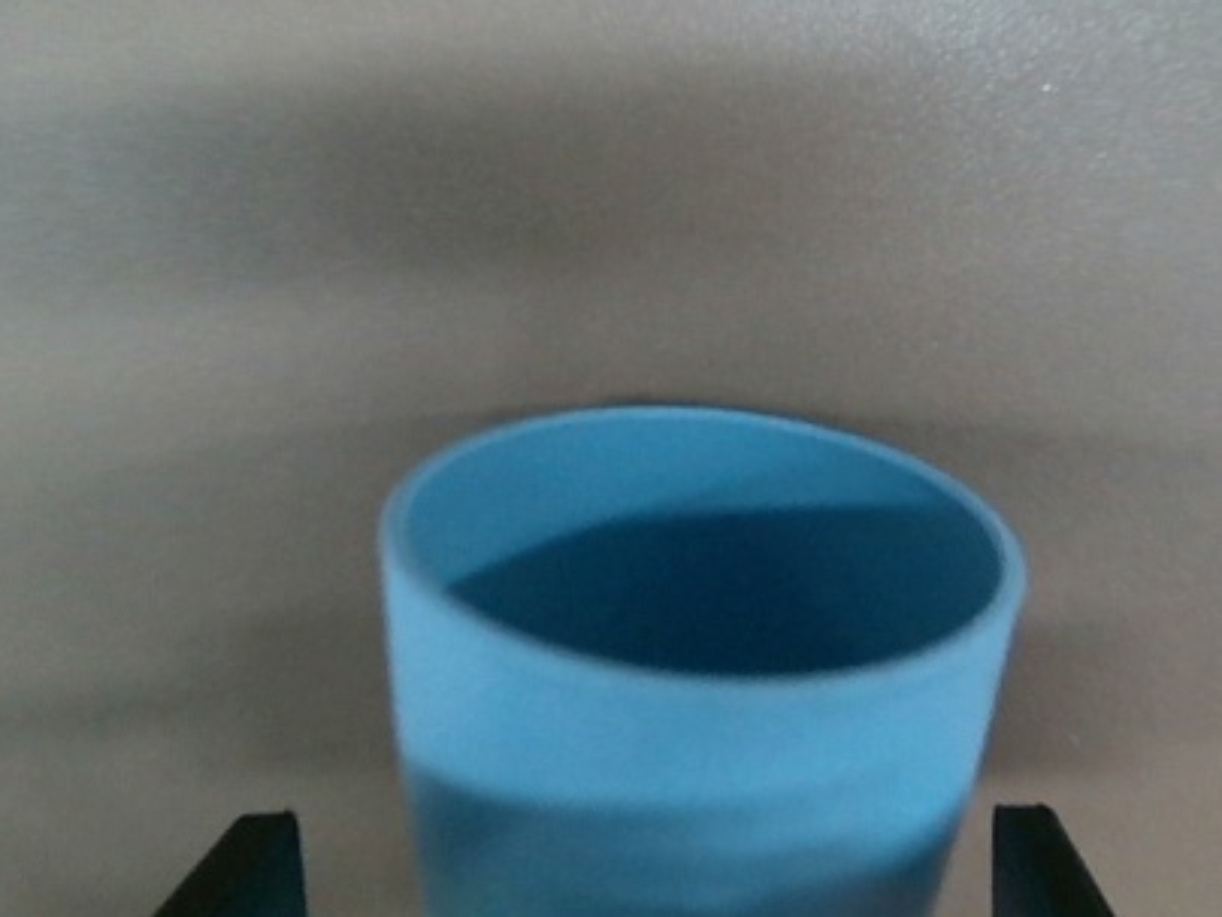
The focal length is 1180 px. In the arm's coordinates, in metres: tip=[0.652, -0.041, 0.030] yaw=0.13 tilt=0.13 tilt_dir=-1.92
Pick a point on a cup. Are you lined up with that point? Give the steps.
Cup: at (694, 764)
Where the gripper would land: (650, 830)
Gap right in the image ≈ 0.009 m
Gap up in the image ≈ 0.034 m
Image right, in the arm's axes = (cos(yaw), sin(yaw)) = (cos(0.13), sin(0.13)) = (0.992, 0.130)
Image up, in the arm's axes = (-sin(yaw), cos(yaw)) = (-0.130, 0.992)
Move = gap right × image right + gap up × image up = 0.009 × (0.992, 0.130) + 0.034 × (-0.130, 0.992) = (0.005, 0.035) m
New position = tip + move = (0.652, -0.041) + (0.005, 0.035) = (0.657, -0.006) m
Length of the move = √(0.005² + 0.035²) = 0.035 m
Lined up (within 0.02 m)? 0.035 ≥ 0.02, so no
